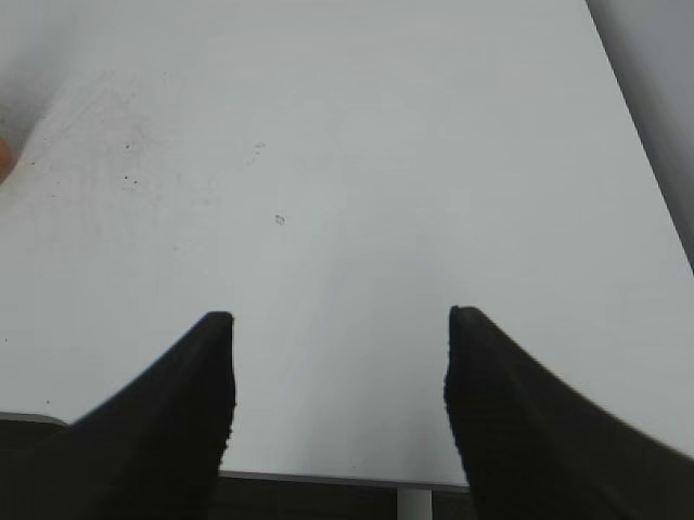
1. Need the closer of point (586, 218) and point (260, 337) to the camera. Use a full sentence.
Looking at point (586, 218) and point (260, 337), what sits nearer the lens is point (260, 337).
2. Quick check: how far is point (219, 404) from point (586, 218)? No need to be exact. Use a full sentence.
The distance of point (219, 404) from point (586, 218) is about 40 cm.
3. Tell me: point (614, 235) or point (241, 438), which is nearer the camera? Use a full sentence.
Of point (614, 235) and point (241, 438), the shallower in depth is point (241, 438).
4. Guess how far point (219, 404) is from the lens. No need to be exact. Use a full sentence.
Looking through the camera, point (219, 404) is about 10 cm away.
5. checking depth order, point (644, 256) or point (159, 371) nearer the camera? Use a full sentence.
Weighing point (644, 256) against point (159, 371) for camera distance, the nearer is point (159, 371).
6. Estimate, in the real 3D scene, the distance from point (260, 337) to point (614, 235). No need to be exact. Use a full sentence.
The segment joining point (260, 337) and point (614, 235) has a length of 28 cm.
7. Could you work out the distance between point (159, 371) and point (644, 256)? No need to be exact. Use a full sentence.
The 3D distance between point (159, 371) and point (644, 256) comes to 41 cm.
